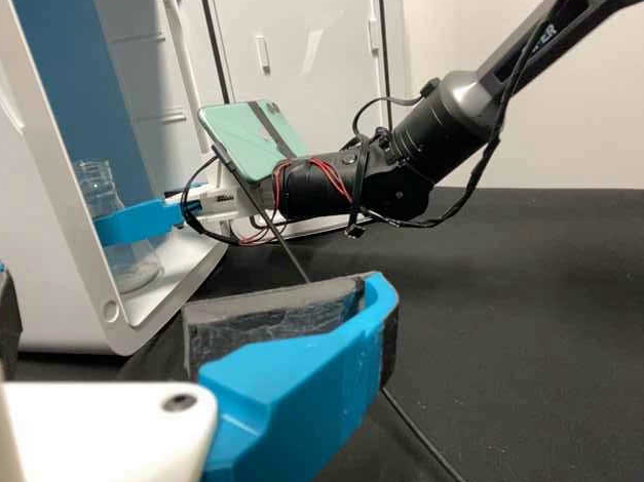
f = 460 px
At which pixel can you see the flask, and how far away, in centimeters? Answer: x=96, y=184, 46.3 centimetres
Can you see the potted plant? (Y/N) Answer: N.
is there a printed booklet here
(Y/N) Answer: N.
